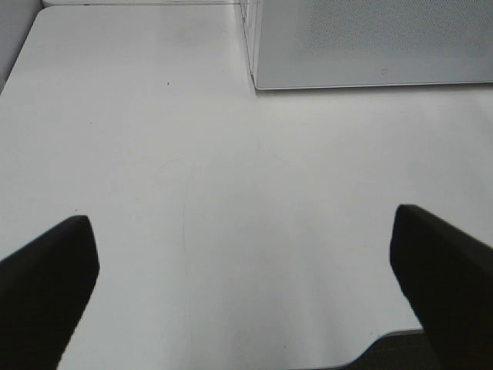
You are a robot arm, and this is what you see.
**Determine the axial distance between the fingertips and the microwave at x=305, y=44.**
42.5 cm

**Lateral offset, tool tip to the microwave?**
8.5 cm right

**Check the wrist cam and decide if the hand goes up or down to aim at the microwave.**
up

